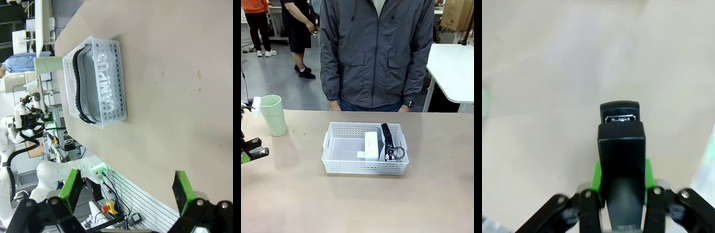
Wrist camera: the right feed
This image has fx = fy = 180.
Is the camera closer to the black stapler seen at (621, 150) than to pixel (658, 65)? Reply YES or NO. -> YES.
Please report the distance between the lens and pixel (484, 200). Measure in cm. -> Approximately 29.4 cm.
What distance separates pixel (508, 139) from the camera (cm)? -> Approximately 27.4 cm.
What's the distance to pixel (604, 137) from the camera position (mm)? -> Approximately 104 mm.
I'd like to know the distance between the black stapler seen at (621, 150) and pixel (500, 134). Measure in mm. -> Approximately 252 mm.
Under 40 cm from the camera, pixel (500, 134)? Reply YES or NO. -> YES.
